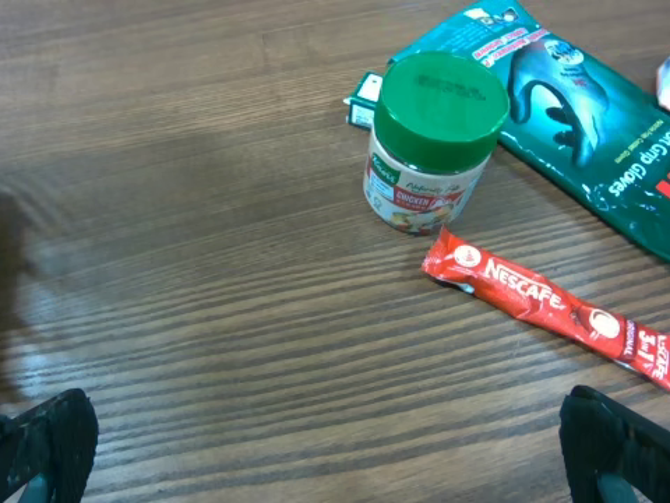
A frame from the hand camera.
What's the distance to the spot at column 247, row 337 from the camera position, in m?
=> 0.251 meters.
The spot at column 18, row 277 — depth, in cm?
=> Somewhere near 26.4 centimeters.
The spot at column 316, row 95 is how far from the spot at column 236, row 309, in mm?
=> Best guess: 177 millimeters.
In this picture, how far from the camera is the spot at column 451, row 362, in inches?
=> I'd estimate 9.7 inches.
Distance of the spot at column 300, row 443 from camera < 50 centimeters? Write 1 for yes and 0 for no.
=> 1
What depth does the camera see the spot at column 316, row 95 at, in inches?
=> Around 13.5 inches.
